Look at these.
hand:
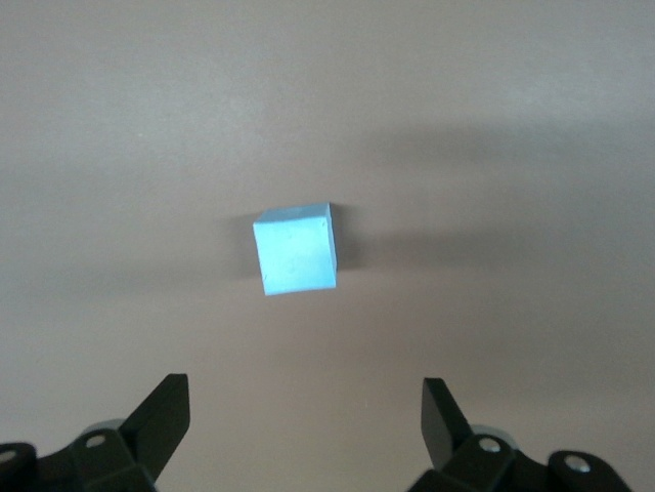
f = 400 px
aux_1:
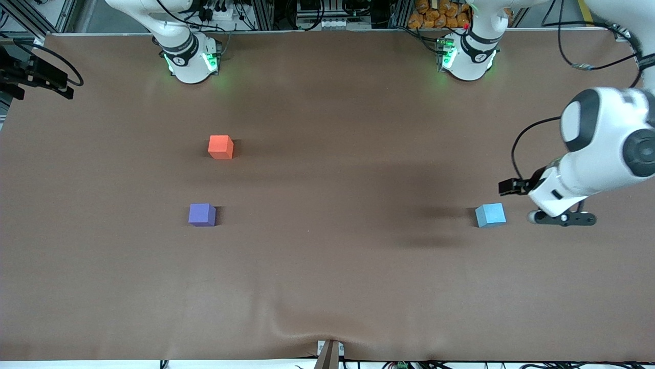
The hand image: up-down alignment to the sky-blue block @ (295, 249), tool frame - 1.9 inches up
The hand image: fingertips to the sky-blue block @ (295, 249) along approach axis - 6.1 inches
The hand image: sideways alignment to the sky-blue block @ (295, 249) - 0.7 inches left
